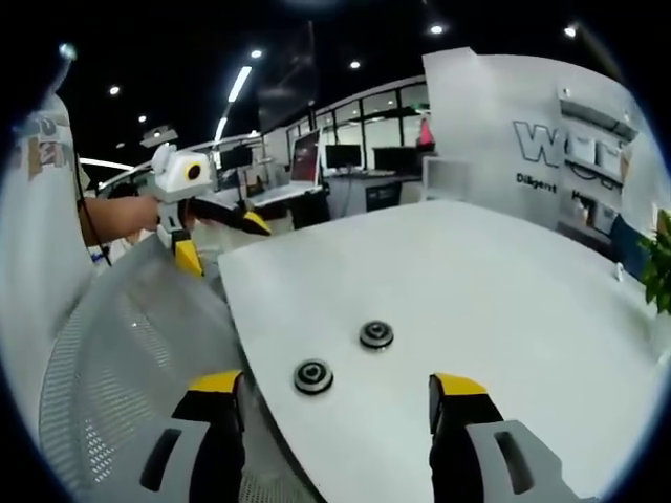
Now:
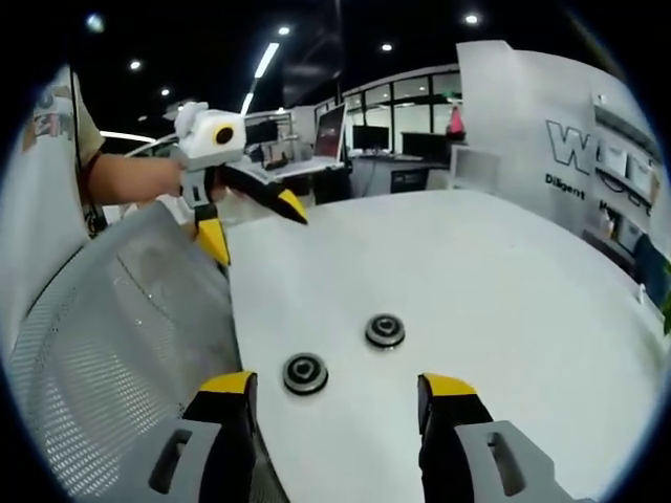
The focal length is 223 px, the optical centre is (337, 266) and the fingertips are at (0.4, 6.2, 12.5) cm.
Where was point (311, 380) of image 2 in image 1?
[318, 381]
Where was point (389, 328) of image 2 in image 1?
[379, 332]
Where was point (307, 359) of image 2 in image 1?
[315, 364]
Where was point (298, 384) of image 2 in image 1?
[308, 385]
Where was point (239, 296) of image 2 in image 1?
[240, 317]
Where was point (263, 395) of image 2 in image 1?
[276, 396]
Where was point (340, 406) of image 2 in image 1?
[346, 402]
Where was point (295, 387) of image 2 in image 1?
[305, 388]
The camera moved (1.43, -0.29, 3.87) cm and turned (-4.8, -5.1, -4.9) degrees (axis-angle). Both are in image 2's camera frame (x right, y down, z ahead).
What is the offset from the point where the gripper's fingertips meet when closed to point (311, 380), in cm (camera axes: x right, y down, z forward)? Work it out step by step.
In image 1: (318, 381)
Lens distortion: small
Without the rotation = (318, 381) rotated by (4.8, 5.1, 4.9) degrees = (330, 357)
Disparity in y = 357 - 380 = -23 px
Pixels from centre = 357 - 266 = 91 px
Depth = (focal length * move down - pixels from centre * move ahead) / disparity = (223 * (-0.29) - 91 * 3.87) / (-23) = (-64.67 - 352.17) / (-23) = -416.84 / (-23) = 18.1 cm
Right of the camera: about -2.4 cm
Down from the camera: about 10.2 cm
From the fingertips = (right, down, depth) - fingertips = (-2.4, 10.2, 18.1) - (0.4, 6.2, 12.5) = (-2.8, 4.0, 5.6) cm
Would the fingertips close on that exact spot? no
